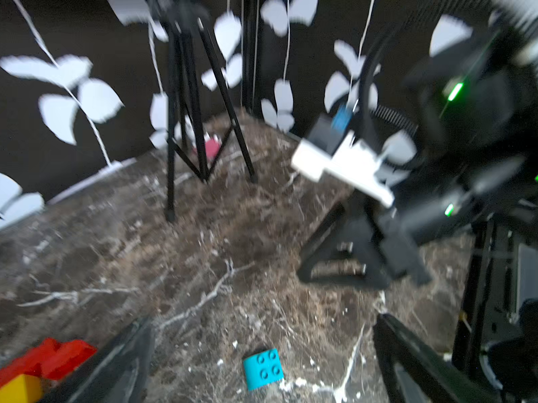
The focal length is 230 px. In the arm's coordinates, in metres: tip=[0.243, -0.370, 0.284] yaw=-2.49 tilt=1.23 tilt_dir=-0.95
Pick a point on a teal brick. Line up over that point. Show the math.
Teal brick: at (263, 367)
Spot straight below the gripper: (244, 393)
Error right in the picture ≈ 0.024 m
Error up in the picture ≈ 0.023 m
Picture right, in the arm's axes = (cos(yaw), sin(yaw)) = (cos(-2.49), sin(-2.49)) = (-0.795, -0.606)
Picture up, in the arm's axes = (-sin(yaw), cos(yaw)) = (0.606, -0.795)
Move = error right * picture right + error up * picture up = 0.024 * (-0.795, -0.606) + 0.023 * (0.606, -0.795) = (-0.005, -0.033) m
New position = tip + move = (0.243, -0.370) + (-0.005, -0.033) = (0.238, -0.403) m
Distance to move = sqrt((-0.005)^2 + (-0.033)^2) = 0.033 m
Lined up before the move (within 0.02 m)? 0.033 >= 0.02, so no
